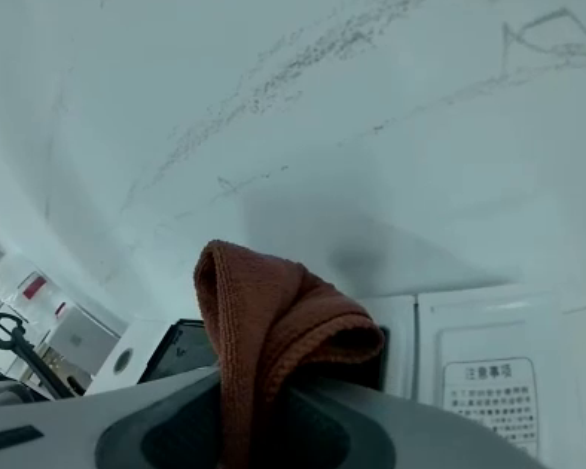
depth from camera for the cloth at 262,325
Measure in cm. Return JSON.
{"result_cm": 8.6}
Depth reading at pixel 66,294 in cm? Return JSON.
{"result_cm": 86.9}
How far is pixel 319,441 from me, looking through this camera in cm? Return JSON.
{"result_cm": 6.0}
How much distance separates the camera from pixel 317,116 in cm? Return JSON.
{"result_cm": 9.4}
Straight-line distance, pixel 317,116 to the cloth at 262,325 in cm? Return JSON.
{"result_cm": 9.2}
